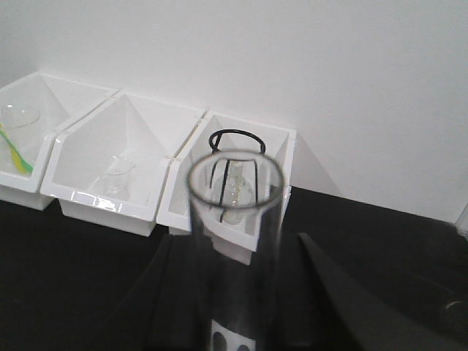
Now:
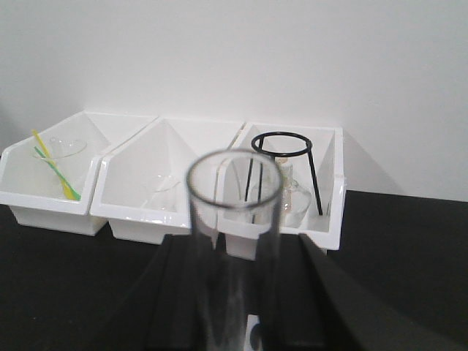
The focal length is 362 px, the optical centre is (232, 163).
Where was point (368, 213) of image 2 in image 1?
[307, 211]
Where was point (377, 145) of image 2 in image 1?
[325, 150]
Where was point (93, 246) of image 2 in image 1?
[43, 222]
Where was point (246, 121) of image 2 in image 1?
[206, 109]
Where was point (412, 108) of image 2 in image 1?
[360, 122]
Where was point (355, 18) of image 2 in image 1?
[323, 31]
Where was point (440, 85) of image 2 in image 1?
[388, 106]
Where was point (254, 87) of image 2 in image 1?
[219, 79]
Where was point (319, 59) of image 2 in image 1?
[284, 63]
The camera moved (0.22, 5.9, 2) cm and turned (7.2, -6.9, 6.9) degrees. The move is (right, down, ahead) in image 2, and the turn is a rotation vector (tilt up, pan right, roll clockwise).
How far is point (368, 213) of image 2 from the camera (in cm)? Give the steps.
Match in image 1: (307, 211)
Lens distortion: small
Without the rotation = (307, 211) rotated by (-7.2, 6.9, -6.9) degrees = (365, 248)
Shift in y = 248 - 213 = 35 px
Pixels from centre = 248 - 163 = 85 px
Depth = (focal length * move down - pixels from centre * move ahead) / shift = (362 * 5.9 - 85 * 2) / 35 = (2135.8 - 170) / 35 = 1965.8 / 35 = 56.2 cm
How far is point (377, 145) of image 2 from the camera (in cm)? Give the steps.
Match in image 1: (325, 150)
Lens distortion: small
Without the rotation = (325, 150) rotated by (-7.2, 6.9, -6.9) degrees = (374, 182)
Shift in y = 182 - 145 = 37 px
Pixels from centre = 182 - 163 = 19 px
Depth = (focal length * move down - pixels from centre * move ahead) / shift = (362 * 5.9 - 19 * 2) / 37 = (2135.8 - 38) / 37 = 2097.8 / 37 = 56.7 cm
